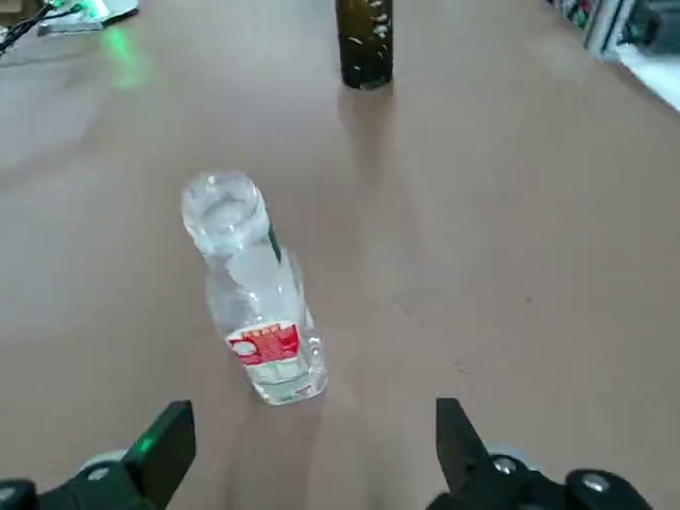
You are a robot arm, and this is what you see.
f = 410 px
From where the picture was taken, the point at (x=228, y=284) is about 22.1 cm away.
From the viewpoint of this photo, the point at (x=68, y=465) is 31.5 cm away.
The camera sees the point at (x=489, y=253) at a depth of 41.6 cm.
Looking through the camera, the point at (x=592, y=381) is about 32.1 cm away.
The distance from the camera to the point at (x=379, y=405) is 32.4 cm.
